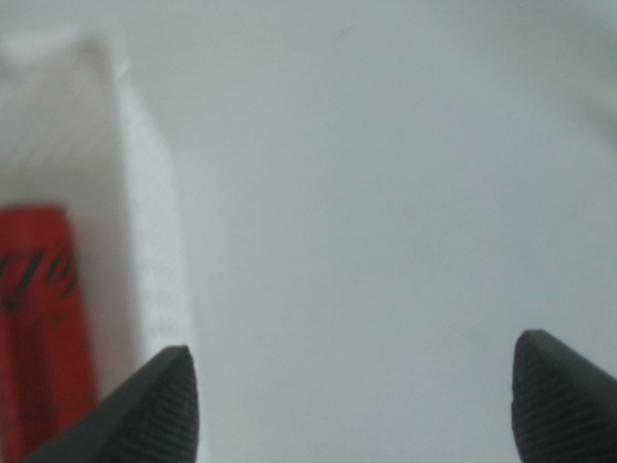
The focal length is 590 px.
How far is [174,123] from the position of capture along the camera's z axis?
417mm

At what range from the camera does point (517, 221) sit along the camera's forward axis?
387 mm

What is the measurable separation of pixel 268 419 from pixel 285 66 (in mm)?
241

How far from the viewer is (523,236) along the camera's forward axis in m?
0.384

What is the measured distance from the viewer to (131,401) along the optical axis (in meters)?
0.093

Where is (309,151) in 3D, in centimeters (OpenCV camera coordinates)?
(0.1, -5.6, 40.7)

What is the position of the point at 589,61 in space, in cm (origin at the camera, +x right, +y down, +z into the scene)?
(20.0, -12.1, 40.8)

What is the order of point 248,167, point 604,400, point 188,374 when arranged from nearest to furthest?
point 604,400 < point 188,374 < point 248,167

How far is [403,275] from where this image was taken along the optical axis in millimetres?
384

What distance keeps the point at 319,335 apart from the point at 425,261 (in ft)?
0.280

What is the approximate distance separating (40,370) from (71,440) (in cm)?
25.9

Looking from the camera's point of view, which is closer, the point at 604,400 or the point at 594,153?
the point at 604,400

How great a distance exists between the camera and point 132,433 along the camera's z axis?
0.087 metres

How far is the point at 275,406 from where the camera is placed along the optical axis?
37.1cm

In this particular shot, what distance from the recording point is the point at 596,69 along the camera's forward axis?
407 millimetres

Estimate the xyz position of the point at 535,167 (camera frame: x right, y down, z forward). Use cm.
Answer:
(15.6, -4.4, 39.4)

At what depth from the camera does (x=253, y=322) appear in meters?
0.384

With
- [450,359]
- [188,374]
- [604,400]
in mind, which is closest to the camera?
[604,400]

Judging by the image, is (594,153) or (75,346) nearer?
(75,346)

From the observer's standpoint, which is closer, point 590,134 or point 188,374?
point 188,374

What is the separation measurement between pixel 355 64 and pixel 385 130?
5.4cm

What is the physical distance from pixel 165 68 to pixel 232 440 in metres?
0.258

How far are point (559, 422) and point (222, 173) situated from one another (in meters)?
0.336
